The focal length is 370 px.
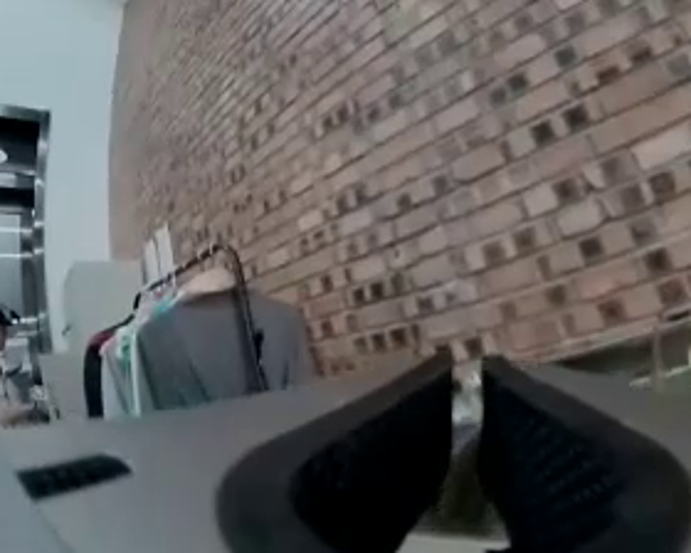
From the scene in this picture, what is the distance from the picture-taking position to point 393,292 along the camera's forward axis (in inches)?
36.08

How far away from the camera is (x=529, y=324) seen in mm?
680

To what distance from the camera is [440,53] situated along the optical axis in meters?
0.73

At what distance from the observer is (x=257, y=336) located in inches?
38.98

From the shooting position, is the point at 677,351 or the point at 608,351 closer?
the point at 677,351

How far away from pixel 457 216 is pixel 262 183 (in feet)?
2.50

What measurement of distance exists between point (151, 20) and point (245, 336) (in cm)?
274.8

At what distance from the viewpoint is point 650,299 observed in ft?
1.66

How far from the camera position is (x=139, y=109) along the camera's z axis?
2.47 metres

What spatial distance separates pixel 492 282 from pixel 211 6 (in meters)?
1.93

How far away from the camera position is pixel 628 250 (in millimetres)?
520

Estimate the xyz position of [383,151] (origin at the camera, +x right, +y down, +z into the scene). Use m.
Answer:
(0.085, -0.303, 0.884)

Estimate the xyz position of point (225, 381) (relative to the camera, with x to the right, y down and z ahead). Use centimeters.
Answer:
(-30.6, 26.9, 100.9)

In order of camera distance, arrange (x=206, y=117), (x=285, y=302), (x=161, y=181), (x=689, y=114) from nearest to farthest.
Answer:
1. (x=689, y=114)
2. (x=285, y=302)
3. (x=206, y=117)
4. (x=161, y=181)

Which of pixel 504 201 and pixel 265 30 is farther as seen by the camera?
pixel 265 30

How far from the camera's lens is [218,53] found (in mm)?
1533

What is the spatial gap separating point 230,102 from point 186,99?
0.53 meters

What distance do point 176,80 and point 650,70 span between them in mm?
2234

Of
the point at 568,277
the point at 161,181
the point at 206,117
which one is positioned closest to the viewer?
the point at 568,277

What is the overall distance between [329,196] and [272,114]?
42.0 cm

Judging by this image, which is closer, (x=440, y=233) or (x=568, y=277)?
(x=568, y=277)

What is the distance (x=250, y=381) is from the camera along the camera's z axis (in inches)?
41.06

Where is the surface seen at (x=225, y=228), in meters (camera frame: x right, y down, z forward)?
(-0.468, -0.172, 1.498)
